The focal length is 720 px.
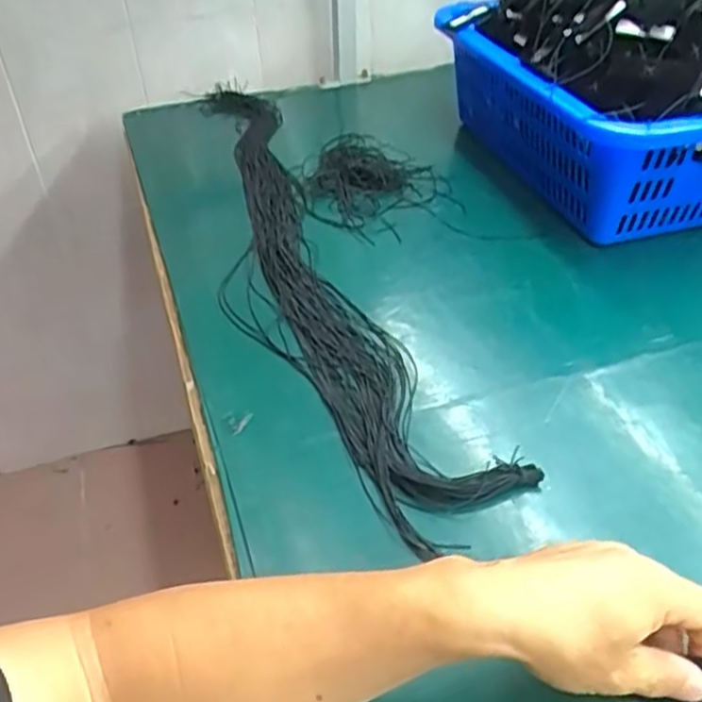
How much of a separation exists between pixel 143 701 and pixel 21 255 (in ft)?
4.154

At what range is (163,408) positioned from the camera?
2.046m

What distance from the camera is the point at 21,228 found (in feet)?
4.404

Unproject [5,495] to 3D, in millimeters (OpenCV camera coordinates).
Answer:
(-747, 313, 1553)

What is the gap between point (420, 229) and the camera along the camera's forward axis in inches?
32.56

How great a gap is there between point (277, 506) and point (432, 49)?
0.984 metres

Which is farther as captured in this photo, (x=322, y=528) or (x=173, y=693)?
(x=322, y=528)

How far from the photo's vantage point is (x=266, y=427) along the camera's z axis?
599 millimetres

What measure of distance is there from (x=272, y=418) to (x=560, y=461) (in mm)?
237

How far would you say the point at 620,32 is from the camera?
708 millimetres

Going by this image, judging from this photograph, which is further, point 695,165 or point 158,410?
point 158,410

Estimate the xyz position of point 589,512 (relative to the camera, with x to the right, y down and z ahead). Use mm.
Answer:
(172, 117, 519)

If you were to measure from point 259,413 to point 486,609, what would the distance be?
31.6cm

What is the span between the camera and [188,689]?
1.101ft

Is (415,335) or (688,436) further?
(415,335)

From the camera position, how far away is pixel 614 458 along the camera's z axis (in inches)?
21.98

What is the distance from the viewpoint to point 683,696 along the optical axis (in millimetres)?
379

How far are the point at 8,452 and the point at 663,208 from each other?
1348 millimetres

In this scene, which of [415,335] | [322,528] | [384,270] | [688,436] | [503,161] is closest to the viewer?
[322,528]

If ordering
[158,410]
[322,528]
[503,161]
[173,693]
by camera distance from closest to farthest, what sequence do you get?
[173,693] < [322,528] < [503,161] < [158,410]

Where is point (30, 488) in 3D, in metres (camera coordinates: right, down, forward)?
(-0.696, 0.298, 1.563)

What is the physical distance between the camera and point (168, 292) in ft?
2.483

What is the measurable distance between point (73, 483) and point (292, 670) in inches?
53.41
